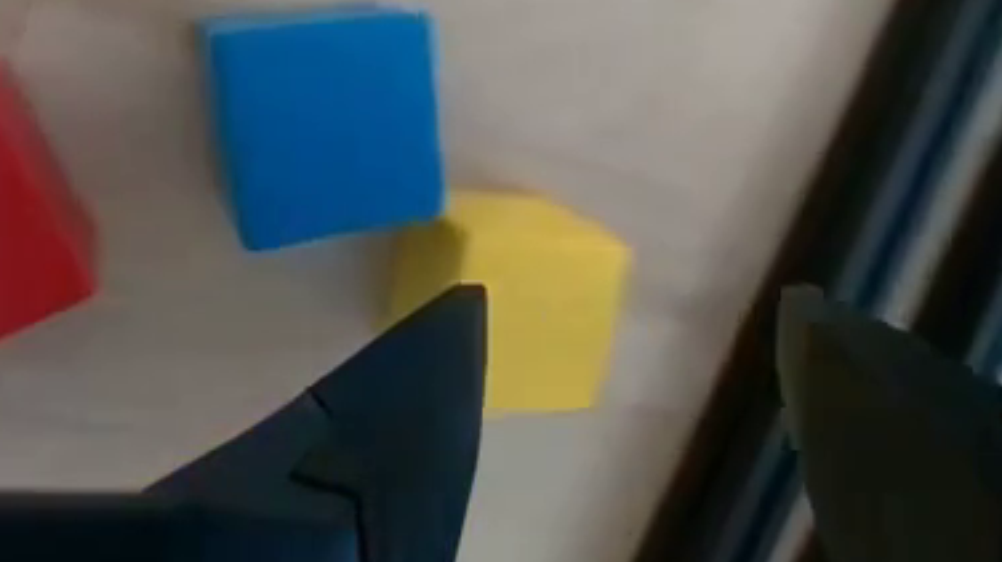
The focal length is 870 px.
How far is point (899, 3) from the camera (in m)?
0.198
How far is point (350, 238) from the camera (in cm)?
15.5
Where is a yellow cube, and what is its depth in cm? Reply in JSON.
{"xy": [507, 241], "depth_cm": 13.3}
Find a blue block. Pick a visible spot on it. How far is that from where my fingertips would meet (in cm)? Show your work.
Where the fingertips would meet: at (632, 316), depth: about 10.9 cm
Blue block: at (323, 110), depth: about 11.8 cm
Ahead = object depth - fingertip depth = 11.8 - 10.9 = 0.9 cm
Right of the fingertips: about -4.1 cm
Down from the fingertips: about -2.6 cm
Straight-line distance = sqrt(ahead^2 + right^2 + down^2) = sqrt(0.9^2 + (-4.1)^2 + (-2.6)^2) = 4.9 cm
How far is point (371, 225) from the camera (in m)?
0.124
